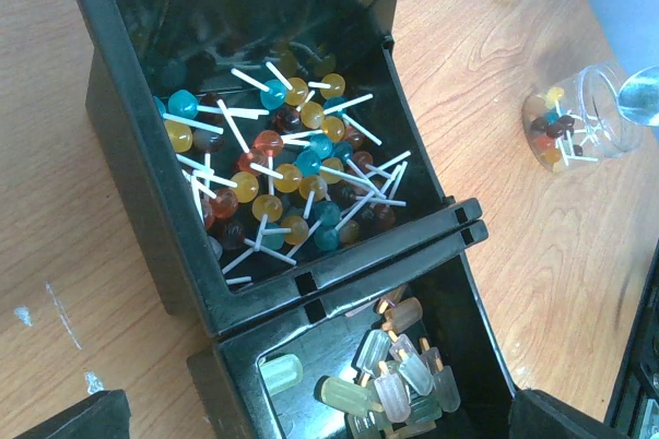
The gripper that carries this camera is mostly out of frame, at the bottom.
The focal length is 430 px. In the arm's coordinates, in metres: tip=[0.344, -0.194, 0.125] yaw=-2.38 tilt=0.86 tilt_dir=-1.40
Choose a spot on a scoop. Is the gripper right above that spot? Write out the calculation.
Scoop: at (645, 92)
Going straight down, the gripper lands at: (255, 407)
Offset right in the image ≈ 0.332 m
Offset up in the image ≈ 0.229 m
Image right, in the arm's axes = (cos(yaw), sin(yaw)) = (cos(-2.38), sin(-2.38)) = (-0.724, -0.690)
Image up, in the arm's axes = (-sin(yaw), cos(yaw)) = (0.690, -0.724)
Move = offset right · image right + offset up · image up = 0.332 · (-0.724, -0.690) + 0.229 · (0.690, -0.724) = (-0.082, -0.395) m
New position = tip + move = (0.344, -0.194) + (-0.082, -0.395) = (0.262, -0.589) m
Length of the move = √((-0.082)² + (-0.395)²) = 0.403 m
Lined up (within 0.02 m)? 0.403 ≥ 0.02, so no
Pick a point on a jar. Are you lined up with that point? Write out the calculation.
Jar: at (575, 126)
Going straight down, the gripper lands at: (255, 407)
Offset right in the image ≈ 0.307 m
Offset up in the image ≈ 0.213 m
Image right, in the arm's axes = (cos(yaw), sin(yaw)) = (cos(-2.38), sin(-2.38)) = (-0.724, -0.690)
Image up, in the arm's axes = (-sin(yaw), cos(yaw)) = (0.690, -0.724)
Move = offset right · image right + offset up · image up = 0.307 · (-0.724, -0.690) + 0.213 · (0.690, -0.724) = (-0.075, -0.366) m
New position = tip + move = (0.344, -0.194) + (-0.075, -0.366) = (0.269, -0.560) m
Length of the move = √((-0.075)² + (-0.366)²) = 0.374 m
Lined up (within 0.02 m)? 0.374 ≥ 0.02, so no
